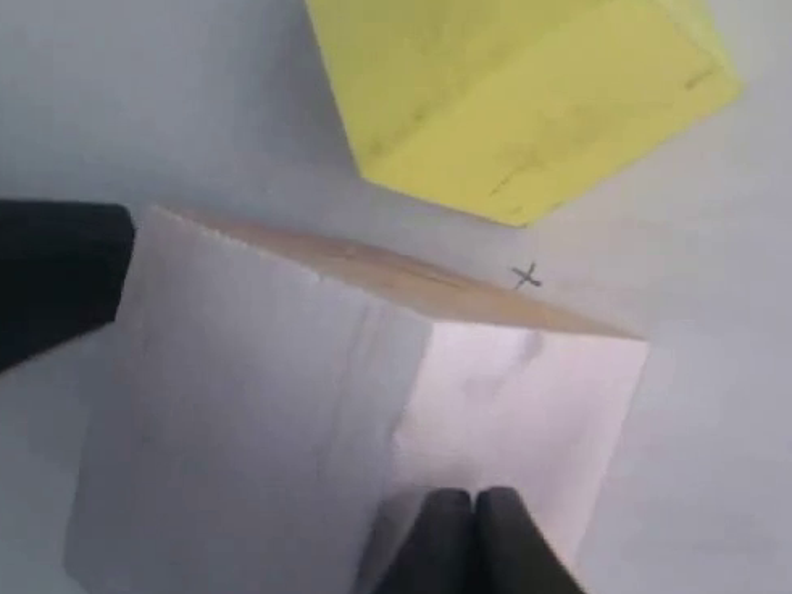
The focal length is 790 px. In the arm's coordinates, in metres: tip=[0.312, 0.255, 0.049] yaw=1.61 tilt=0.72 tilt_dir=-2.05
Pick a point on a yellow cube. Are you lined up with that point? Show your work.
Yellow cube: at (496, 91)
Spot straight below the gripper: (656, 477)
Gap right in the image: about -0.010 m
Gap up in the image: about 0.074 m
Image right, in the arm's axes = (cos(yaw), sin(yaw)) = (cos(1.61), sin(1.61)) = (-0.039, 0.999)
Image up, in the arm's axes = (-sin(yaw), cos(yaw)) = (-0.999, -0.039)
Move = gap right * image right + gap up * image up = -0.010 * (-0.039, 0.999) + 0.074 * (-0.999, -0.039) = (-0.074, -0.013) m
Target = tip + move = (0.312, 0.255) + (-0.074, -0.013) = (0.238, 0.242) m
Length of the move = sqrt((-0.074)^2 + (-0.013)^2) = 0.075 m
Lined up (within 0.02 m)? 0.075 >= 0.02, so no
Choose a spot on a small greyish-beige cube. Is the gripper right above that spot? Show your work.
Small greyish-beige cube: at (302, 381)
Spot straight below the gripper: (656, 477)
Gap right in the image: about -0.028 m
Gap up in the image: about 0.024 m
Image right, in the arm's axes = (cos(yaw), sin(yaw)) = (cos(1.61), sin(1.61)) = (-0.039, 0.999)
Image up, in the arm's axes = (-sin(yaw), cos(yaw)) = (-0.999, -0.039)
Move = gap right * image right + gap up * image up = -0.028 * (-0.039, 0.999) + 0.024 * (-0.999, -0.039) = (-0.023, -0.029) m
Target = tip + move = (0.312, 0.255) + (-0.023, -0.029) = (0.289, 0.226) m
Length of the move = sqrt((-0.023)^2 + (-0.029)^2) = 0.037 m
Lined up (within 0.02 m)? 0.037 >= 0.02, so no
